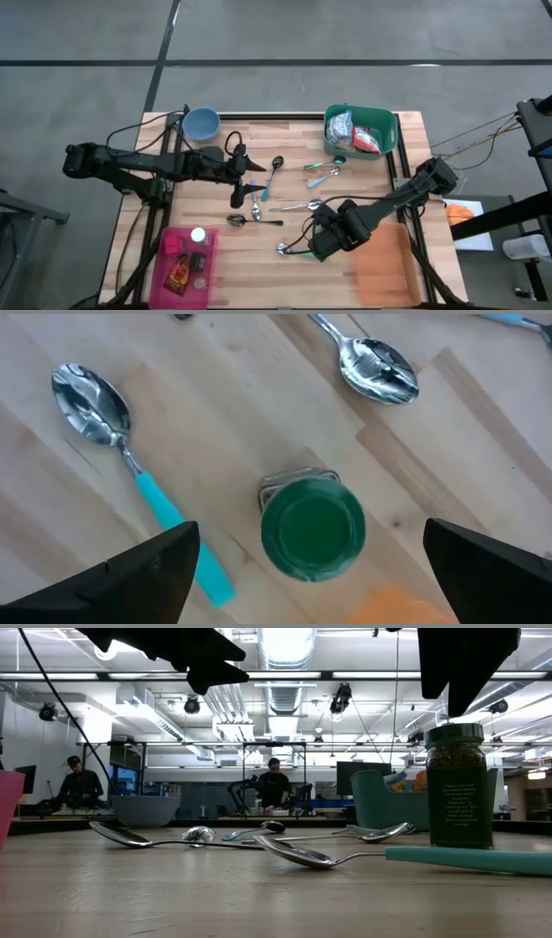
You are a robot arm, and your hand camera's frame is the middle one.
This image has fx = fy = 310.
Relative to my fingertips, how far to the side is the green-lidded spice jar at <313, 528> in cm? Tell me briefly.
Just about 0.1 cm to the left.
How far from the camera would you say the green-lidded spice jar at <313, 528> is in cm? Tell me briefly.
The camera is 13.0 cm from the green-lidded spice jar at <313, 528>.
